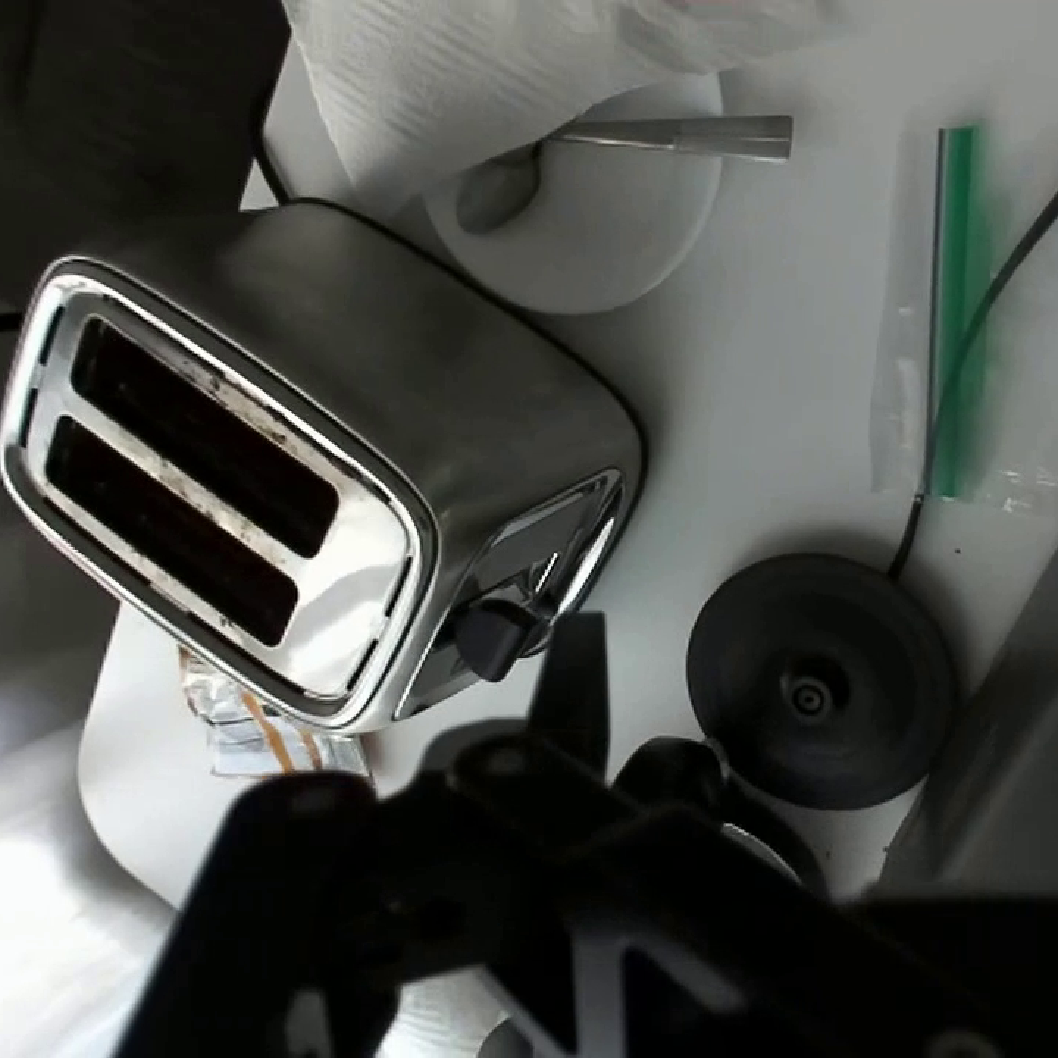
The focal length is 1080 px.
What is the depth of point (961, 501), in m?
0.521
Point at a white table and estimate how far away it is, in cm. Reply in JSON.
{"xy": [773, 397], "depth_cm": 53.7}
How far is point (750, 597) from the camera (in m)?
0.556
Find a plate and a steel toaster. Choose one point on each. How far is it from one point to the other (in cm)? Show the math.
Plate: pixel (610, 265), depth: about 54.1 cm
Steel toaster: pixel (332, 412), depth: about 41.9 cm
Offset in the image plane: about 13.2 cm
Depth offset = 54.1 - 41.9 = 12.2 cm
Distance = sqrt(offset in the image plane^2 + depth offset^2) = sqrt(13.2^2 + 12.2^2) = 18.0 cm
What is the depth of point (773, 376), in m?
0.533
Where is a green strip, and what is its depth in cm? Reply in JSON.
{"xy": [961, 222], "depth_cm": 48.6}
